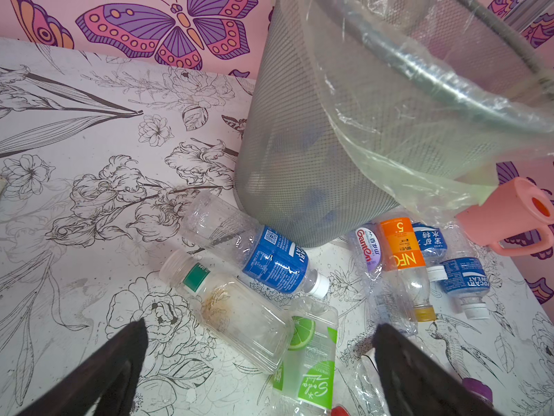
Q: So which is further, the point at (506, 38) or the point at (155, 102)?
A: the point at (155, 102)
Q: From where this photo was taken, how far away is the point at (314, 42)?
A: 6 in
Q: Does the point at (269, 51) or the point at (35, 162) sit farther from the camera?
A: the point at (35, 162)
